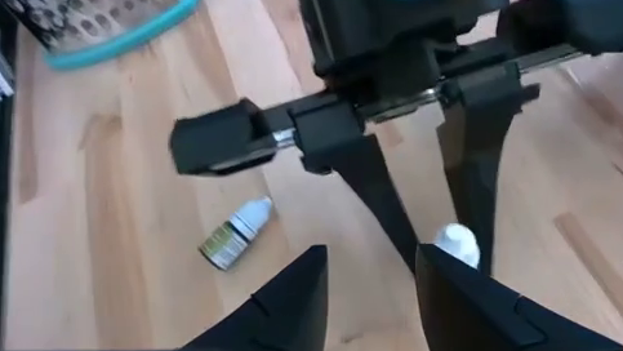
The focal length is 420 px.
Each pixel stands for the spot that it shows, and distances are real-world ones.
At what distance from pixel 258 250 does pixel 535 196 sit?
0.155 m

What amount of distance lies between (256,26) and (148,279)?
0.682 feet

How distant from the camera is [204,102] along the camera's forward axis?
0.318 m

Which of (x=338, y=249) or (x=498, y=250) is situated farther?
(x=338, y=249)

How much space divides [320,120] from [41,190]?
26.2 cm

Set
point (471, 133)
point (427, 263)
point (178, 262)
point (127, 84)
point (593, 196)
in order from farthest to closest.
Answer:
point (127, 84) → point (178, 262) → point (593, 196) → point (471, 133) → point (427, 263)

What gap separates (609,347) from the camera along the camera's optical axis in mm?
54

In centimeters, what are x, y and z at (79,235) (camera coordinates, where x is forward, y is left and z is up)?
(29.0, 15.5, -4.0)

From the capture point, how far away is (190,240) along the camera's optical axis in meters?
0.261

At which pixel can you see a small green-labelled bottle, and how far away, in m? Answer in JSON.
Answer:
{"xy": [236, 235], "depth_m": 0.234}

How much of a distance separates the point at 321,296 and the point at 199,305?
0.562ft

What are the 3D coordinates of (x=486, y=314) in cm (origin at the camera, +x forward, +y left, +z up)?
(6.5, -2.9, -2.3)

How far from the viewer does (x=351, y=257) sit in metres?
0.225

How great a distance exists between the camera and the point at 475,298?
71 mm

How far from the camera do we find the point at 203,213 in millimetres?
268

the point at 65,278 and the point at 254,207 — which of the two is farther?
the point at 65,278

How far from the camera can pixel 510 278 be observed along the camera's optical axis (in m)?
0.196

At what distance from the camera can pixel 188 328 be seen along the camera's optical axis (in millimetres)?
233
